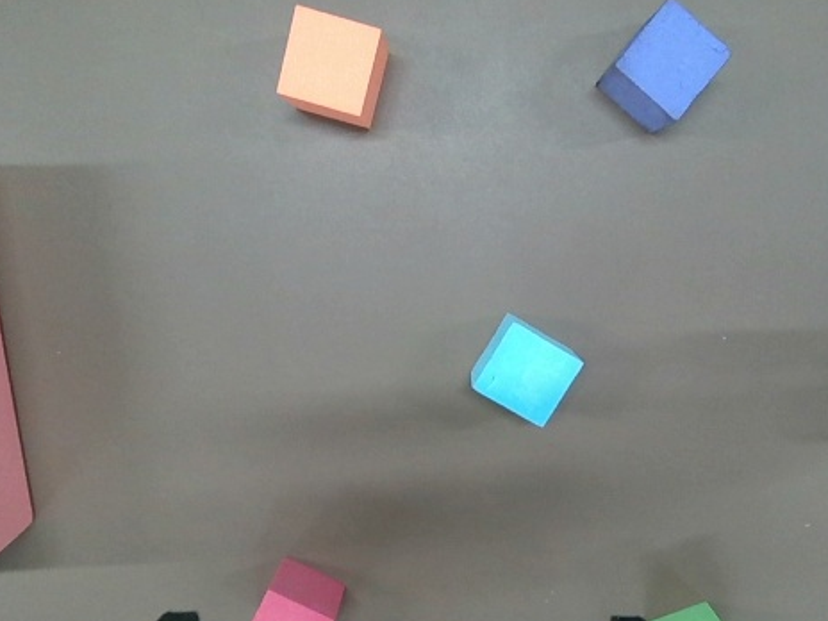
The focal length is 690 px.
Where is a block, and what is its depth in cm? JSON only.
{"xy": [673, 57], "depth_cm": 47.3}
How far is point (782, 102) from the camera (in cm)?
54.0
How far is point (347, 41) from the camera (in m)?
0.467
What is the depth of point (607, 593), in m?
0.612
